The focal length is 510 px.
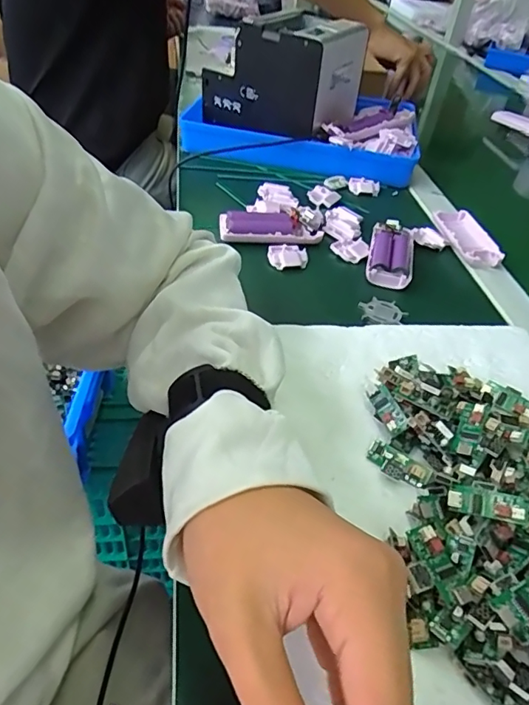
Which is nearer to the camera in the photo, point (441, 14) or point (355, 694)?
point (355, 694)

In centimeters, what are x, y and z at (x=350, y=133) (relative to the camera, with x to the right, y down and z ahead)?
(11.2, -28.5, 66.3)

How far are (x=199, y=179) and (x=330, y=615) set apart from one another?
0.56 m

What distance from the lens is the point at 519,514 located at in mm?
264

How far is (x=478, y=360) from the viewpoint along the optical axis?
39.8cm

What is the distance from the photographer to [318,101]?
24.76 inches

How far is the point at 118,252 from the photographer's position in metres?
0.29

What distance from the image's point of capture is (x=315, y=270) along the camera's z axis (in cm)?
50.1

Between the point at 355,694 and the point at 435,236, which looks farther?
the point at 435,236

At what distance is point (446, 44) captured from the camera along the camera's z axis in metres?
1.39

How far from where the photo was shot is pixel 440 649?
0.24 m

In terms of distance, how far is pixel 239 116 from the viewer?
68.7 cm

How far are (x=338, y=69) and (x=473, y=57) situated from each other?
2.956 ft

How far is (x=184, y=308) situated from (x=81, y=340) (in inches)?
3.28

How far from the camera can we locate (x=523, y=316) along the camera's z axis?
481 mm

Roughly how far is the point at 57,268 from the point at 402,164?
0.51 meters

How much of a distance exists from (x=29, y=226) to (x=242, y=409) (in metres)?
0.14

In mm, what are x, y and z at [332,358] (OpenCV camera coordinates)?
(51, 5, 388)

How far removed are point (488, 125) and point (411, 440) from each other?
79.7 centimetres

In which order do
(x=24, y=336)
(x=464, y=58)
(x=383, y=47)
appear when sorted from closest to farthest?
(x=24, y=336)
(x=383, y=47)
(x=464, y=58)

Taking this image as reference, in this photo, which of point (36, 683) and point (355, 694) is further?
point (36, 683)

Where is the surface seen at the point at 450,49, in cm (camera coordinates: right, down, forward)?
(50.1, -81.5, 137.3)

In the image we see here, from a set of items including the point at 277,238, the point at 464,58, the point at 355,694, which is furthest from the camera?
the point at 464,58
